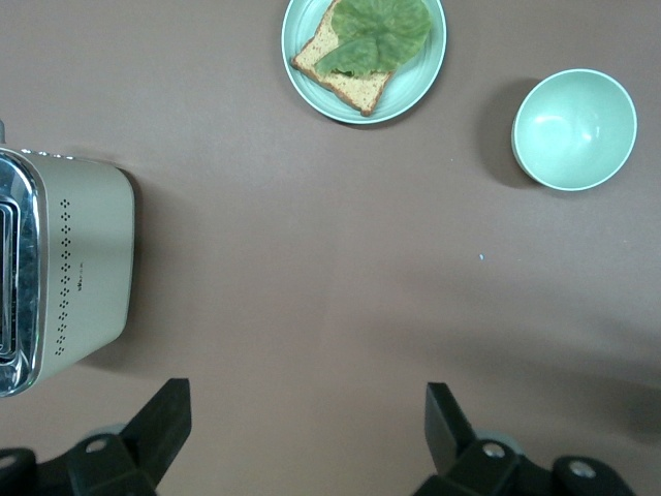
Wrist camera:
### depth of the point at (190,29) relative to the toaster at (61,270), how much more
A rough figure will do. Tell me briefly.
It's 11 centimeters farther away.

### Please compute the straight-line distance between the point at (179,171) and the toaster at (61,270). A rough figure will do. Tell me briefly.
Around 20 centimeters.

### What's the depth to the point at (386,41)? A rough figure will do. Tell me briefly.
The point at (386,41) sits about 47 centimeters away.

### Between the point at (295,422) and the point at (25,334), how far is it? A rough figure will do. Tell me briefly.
Around 35 centimeters.

